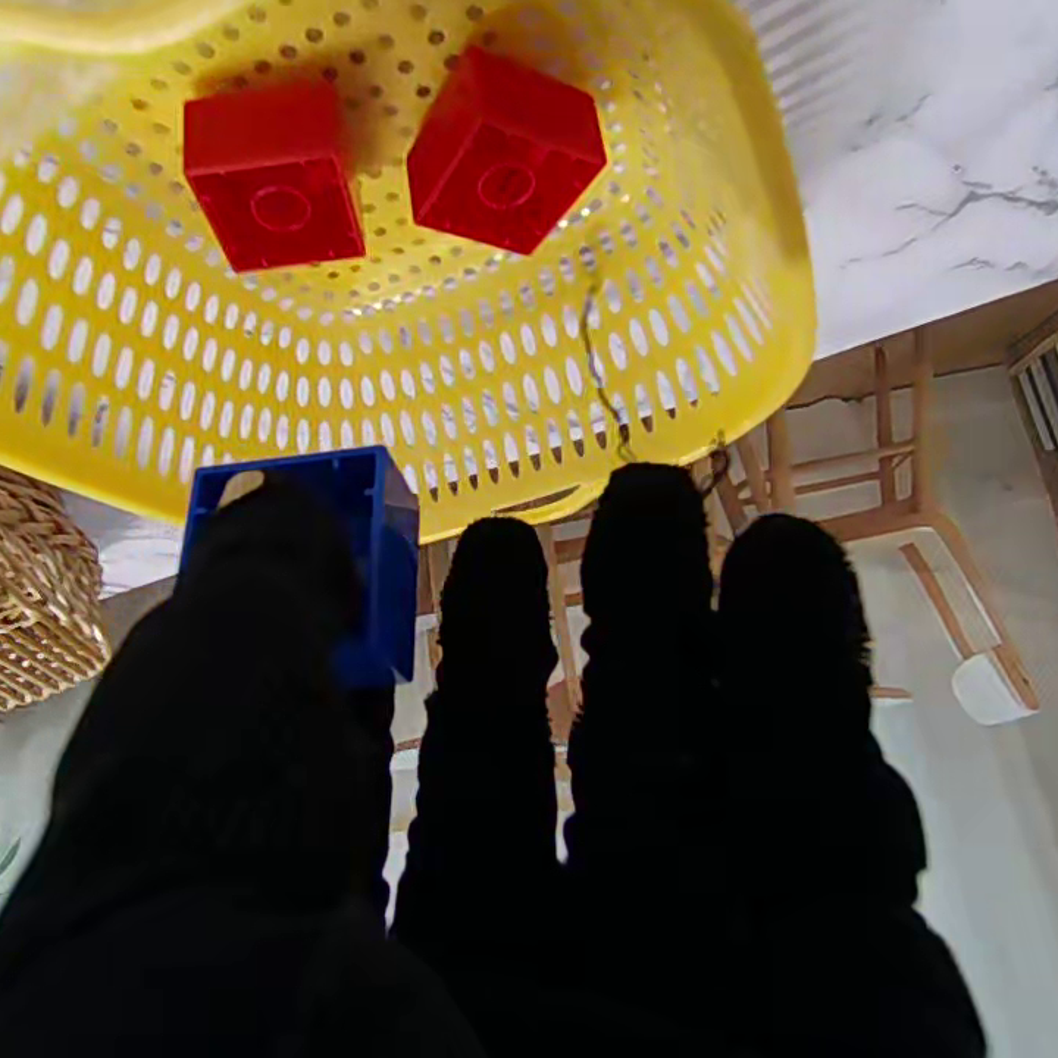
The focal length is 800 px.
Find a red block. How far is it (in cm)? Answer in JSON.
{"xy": [507, 159], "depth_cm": 16.8}
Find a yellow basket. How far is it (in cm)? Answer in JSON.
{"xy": [50, 325], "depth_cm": 17.7}
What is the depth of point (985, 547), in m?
0.599
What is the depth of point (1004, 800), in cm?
53.9
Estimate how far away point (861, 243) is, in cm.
24.7
